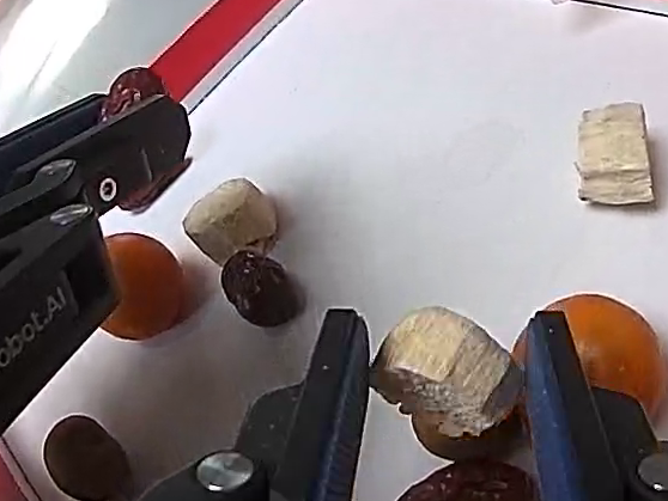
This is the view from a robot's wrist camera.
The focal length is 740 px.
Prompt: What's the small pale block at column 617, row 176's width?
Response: 1.9 cm.

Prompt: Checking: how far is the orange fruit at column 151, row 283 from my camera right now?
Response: 20.7 cm.

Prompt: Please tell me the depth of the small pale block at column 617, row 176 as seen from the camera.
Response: 18.2 cm.

